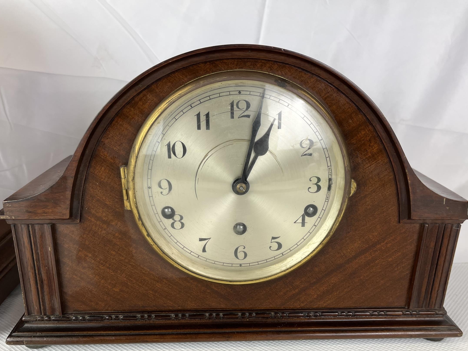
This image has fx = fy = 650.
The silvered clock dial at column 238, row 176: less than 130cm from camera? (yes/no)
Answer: yes
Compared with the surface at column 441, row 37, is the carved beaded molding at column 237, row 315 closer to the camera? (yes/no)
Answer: yes
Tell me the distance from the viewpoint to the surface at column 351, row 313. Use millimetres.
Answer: Close to 573mm.
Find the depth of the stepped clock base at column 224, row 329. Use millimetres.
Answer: Around 564mm.
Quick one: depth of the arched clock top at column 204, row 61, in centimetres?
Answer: It's about 50.2cm away.
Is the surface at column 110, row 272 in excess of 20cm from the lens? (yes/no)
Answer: yes
